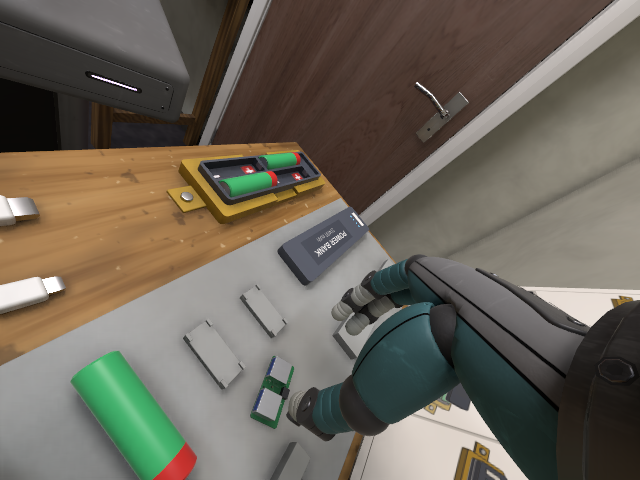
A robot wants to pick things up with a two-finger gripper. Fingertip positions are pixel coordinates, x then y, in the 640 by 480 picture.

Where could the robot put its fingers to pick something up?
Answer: [[313, 219], [348, 261]]

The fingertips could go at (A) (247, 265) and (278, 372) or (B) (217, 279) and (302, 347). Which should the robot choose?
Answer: B

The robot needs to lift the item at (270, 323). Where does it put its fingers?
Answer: [[233, 276], [294, 345]]

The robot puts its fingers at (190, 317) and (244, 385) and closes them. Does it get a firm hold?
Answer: Yes

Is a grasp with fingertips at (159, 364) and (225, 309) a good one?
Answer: Yes

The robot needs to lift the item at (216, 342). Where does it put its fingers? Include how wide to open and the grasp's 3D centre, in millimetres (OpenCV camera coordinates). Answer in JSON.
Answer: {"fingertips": [[168, 396], [246, 322]], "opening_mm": 60, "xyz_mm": [-68, 73, 151]}

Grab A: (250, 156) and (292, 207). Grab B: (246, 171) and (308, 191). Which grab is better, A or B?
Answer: A

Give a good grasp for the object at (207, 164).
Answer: [[234, 153], [278, 211]]

